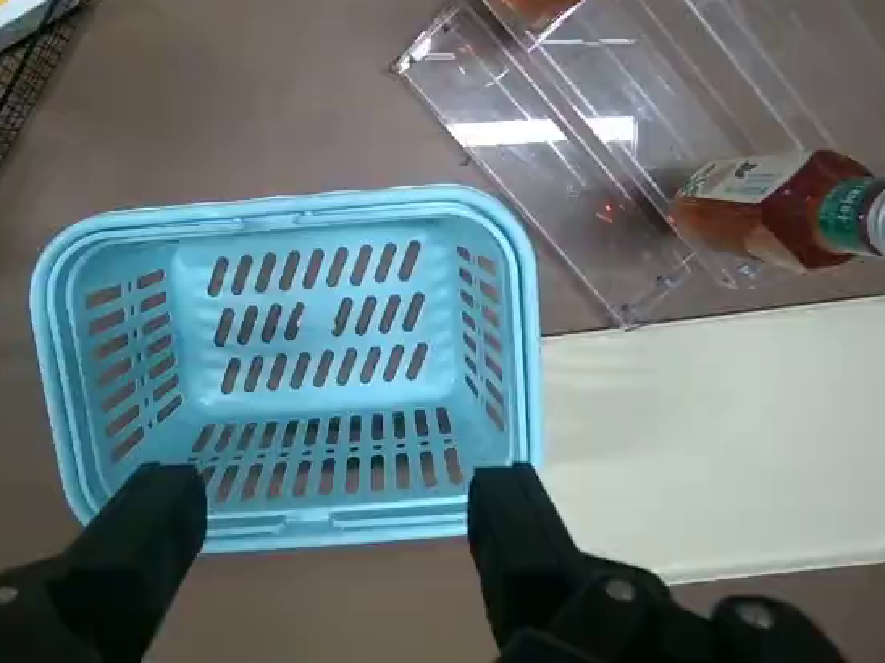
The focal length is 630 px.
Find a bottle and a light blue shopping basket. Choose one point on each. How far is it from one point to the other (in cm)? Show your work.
Bottle: pixel (801, 212), depth ≈ 34.8 cm
Light blue shopping basket: pixel (328, 349), depth ≈ 58.1 cm
Offset across the image ≈ 30.2 cm
Depth offset = 58.1 − 34.8 = 23.3 cm
Distance = √(offset across the image² + depth offset²) = √(30.2² + 23.3²) = 38.1 cm
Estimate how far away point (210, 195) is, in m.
0.56
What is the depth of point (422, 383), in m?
0.58
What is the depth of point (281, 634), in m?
0.63
